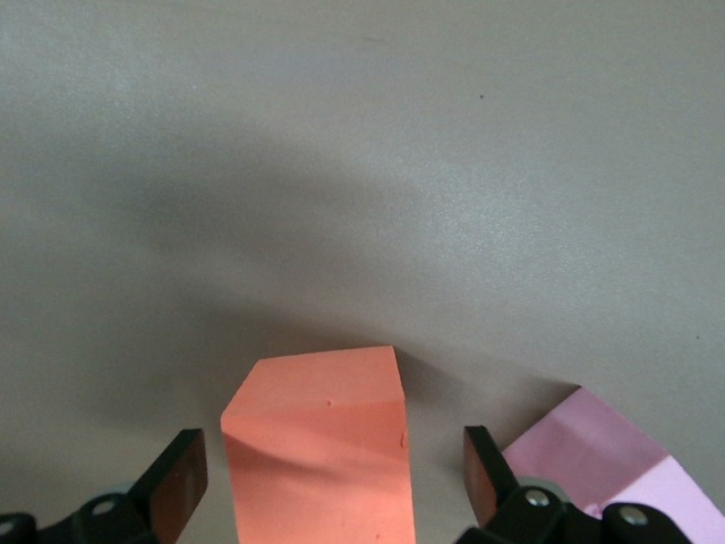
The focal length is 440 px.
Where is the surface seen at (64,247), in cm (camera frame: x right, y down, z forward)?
(-13.2, -1.1, 19.0)

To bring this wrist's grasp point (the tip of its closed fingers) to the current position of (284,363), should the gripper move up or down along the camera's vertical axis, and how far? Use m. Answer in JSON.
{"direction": "up", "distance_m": 0.021}

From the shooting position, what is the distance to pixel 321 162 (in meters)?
0.186

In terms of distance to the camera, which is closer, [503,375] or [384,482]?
[384,482]

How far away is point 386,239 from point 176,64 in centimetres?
11.4

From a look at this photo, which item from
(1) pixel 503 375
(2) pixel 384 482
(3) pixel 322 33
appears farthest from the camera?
(1) pixel 503 375

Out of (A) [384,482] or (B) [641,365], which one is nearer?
(A) [384,482]

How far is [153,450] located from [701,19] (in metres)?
0.304

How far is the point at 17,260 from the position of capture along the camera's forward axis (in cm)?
19.1

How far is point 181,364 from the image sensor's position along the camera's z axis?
19.8cm

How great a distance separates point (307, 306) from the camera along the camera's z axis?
0.640 ft

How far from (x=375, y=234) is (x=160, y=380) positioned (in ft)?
0.389

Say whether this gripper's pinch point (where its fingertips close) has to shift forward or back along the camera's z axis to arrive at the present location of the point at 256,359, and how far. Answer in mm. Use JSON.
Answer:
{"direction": "forward", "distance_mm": 35}

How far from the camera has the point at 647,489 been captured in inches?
5.77

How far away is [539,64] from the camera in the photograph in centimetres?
18.1

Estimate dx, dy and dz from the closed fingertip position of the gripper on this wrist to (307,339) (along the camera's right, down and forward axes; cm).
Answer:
(-1.5, -3.0, 3.3)

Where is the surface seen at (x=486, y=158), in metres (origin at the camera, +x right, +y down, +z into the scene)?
(0.052, -0.049, 0.187)

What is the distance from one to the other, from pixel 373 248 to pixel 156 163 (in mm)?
99

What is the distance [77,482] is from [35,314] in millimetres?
82

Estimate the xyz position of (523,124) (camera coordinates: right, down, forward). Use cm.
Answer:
(6.7, -6.3, 18.5)

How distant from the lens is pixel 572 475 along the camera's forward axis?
0.167 meters

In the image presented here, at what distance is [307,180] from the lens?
0.187 meters

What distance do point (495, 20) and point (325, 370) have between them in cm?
15.8

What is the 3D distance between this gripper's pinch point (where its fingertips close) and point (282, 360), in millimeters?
44

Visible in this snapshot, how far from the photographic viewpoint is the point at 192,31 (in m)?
0.178

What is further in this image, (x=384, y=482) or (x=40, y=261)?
(x=40, y=261)

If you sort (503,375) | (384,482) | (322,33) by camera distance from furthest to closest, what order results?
(503,375)
(322,33)
(384,482)
